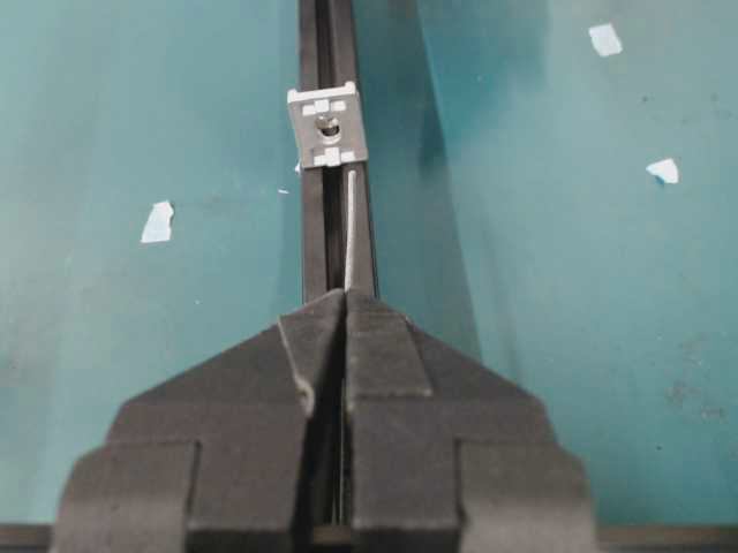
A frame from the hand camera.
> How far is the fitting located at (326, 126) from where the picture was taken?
about 212 millimeters
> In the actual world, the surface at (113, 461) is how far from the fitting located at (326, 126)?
about 154 millimeters
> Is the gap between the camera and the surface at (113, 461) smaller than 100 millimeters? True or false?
true
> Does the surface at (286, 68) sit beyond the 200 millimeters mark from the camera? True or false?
true
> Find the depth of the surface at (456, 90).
about 292 millimeters
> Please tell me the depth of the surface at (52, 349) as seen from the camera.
about 244 millimeters
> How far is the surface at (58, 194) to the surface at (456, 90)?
about 157 millimeters
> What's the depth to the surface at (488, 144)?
about 273 millimeters
